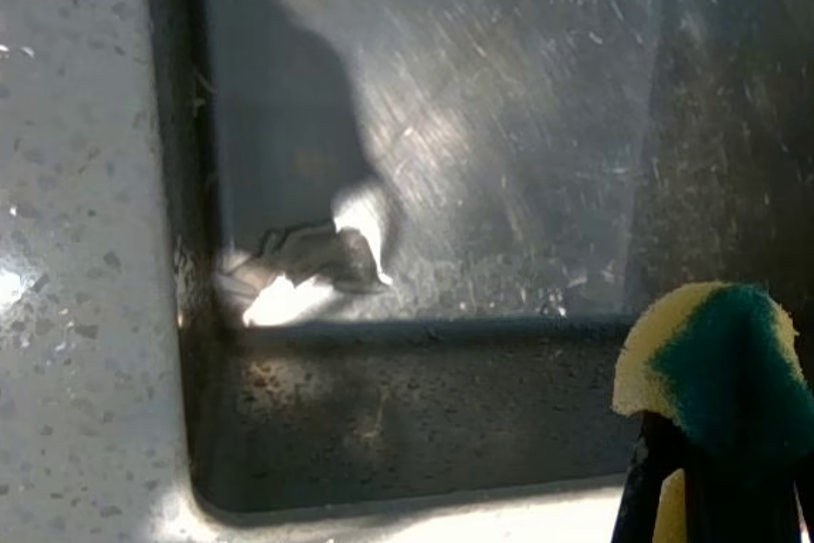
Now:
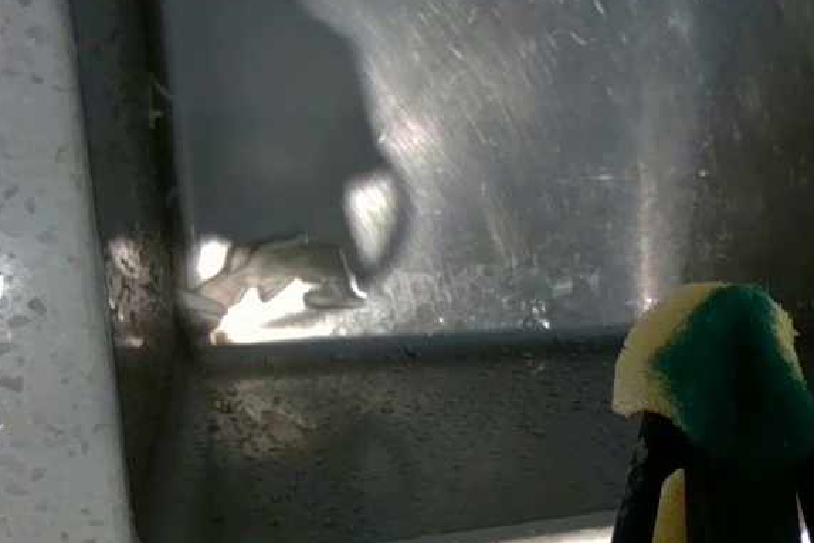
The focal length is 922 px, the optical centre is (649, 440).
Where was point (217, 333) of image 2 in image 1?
[250, 315]
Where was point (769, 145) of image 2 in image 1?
[776, 143]
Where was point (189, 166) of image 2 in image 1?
[226, 154]
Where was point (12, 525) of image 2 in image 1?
[82, 464]
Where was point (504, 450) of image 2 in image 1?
[526, 420]
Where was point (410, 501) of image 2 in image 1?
[441, 462]
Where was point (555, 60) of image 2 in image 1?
[573, 58]
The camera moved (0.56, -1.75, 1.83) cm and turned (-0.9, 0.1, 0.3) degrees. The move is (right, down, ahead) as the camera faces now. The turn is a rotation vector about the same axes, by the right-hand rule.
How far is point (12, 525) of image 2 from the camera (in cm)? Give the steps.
Match in image 1: (82, 464)
Lens distortion: small
With the camera's turn undone = (82, 464) rotated by (0.9, -0.1, -0.3) degrees = (80, 453)
Shift in y = 453 − 525 = -72 px
Pixels from centre = 453 − 440 = 13 px
Depth = (focal length × move down − pixels from centre × move ahead) ÷ shift = (922 × (-1.75) − 13 × 1.83) ÷ (-72) = (-1613.5 − 23.79) ÷ (-72) = -1637.29 ÷ (-72) = 22.7 cm
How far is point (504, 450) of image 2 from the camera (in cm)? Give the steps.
Match in image 1: (526, 420)
Lens distortion: small
With the camera's turn undone = (526, 420) rotated by (0.9, -0.1, -0.3) degrees = (524, 406)
Shift in y = 406 − 450 = -44 px
Pixels from centre = 406 − 440 = -34 px
Depth = (focal length × move down − pixels from centre × move ahead) ÷ shift = (922 × (-1.75) − (-34) × 1.83) ÷ (-44) = (-1613.5 − (-62.22)) ÷ (-44) = -1551.28 ÷ (-44) = 35.3 cm
